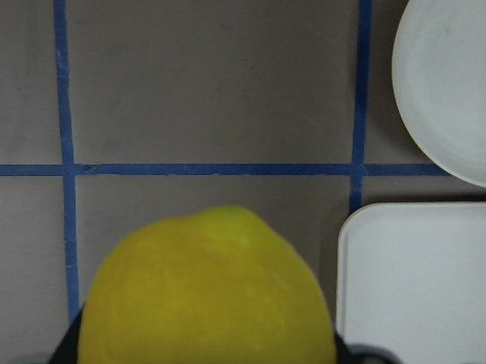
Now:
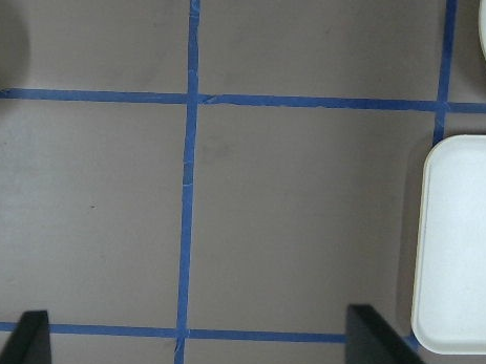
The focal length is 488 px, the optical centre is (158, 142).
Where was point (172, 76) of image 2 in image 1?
[43, 145]
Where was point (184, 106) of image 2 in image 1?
[59, 178]
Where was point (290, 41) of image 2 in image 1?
[176, 101]
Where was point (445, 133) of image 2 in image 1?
[363, 199]
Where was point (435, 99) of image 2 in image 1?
[349, 161]
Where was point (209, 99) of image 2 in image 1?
[87, 169]
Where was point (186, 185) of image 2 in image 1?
[69, 266]
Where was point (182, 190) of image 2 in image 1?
[64, 272]
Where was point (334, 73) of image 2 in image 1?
[229, 136]
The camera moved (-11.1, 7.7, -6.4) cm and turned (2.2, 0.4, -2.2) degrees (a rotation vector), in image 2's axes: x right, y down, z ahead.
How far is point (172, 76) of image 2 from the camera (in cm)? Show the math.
In image 1: (43, 145)
Lens distortion: small
With the camera's turn undone = (43, 145) rotated by (-2.2, -0.4, 2.2) degrees = (39, 159)
Disparity in x = 39 - 172 = -133 px
Pixels from centre = 39 - 158 = -119 px
Depth = (focal length * move right - pixels from centre * move ahead) / disparity = (488 * (-11.1) - (-119) * (-6.4)) / (-133) = (-5416.8 - 761.6) / (-133) = -6178.4 / (-133) = 46.5 cm
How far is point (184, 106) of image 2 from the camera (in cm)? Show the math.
In image 1: (59, 178)
Lens distortion: small
With the camera's turn undone = (59, 178) rotated by (-2.2, -0.4, 2.2) degrees = (53, 193)
Disparity in x = 53 - 184 = -131 px
Pixels from centre = 53 - 158 = -105 px
Depth = (focal length * move right - pixels from centre * move ahead) / disparity = (488 * (-11.1) - (-105) * (-6.4)) / (-131) = (-5416.8 - 672) / (-131) = -6088.8 / (-131) = 46.5 cm
